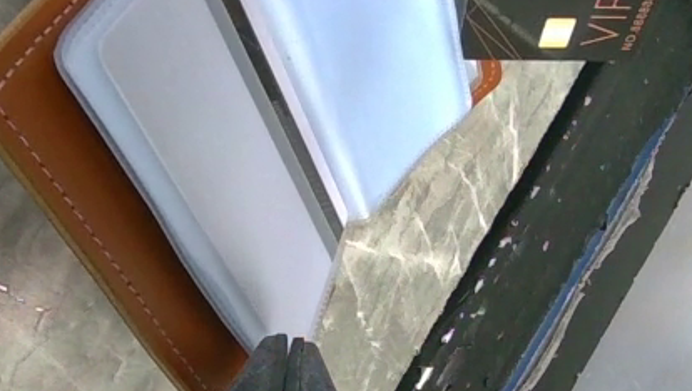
[request] Could you check if the spot at 564,228 is closer to the camera than 20 centimeters? (Y/N)
[reply] N
[request] Which of the spot at 176,107 and the spot at 524,74 is at the greater distance from the camera? Answer in a sentence.
[reply] I think the spot at 524,74.
[request] depth from camera for the spot at 181,92
Tell me briefly.
[reply] Roughly 13.5 centimeters from the viewpoint.
[request] how far the spot at 524,74 from the spot at 181,92
Answer in a sentence.
[reply] I get 15.3 centimeters.
[request] Camera distance of the spot at 477,356? Tell me briefly.
[reply] 29.3 centimeters or so.
[request] Quick check: how far is the spot at 477,356 from the spot at 564,228? Tell me briefly.
[reply] Looks like 6.5 centimeters.
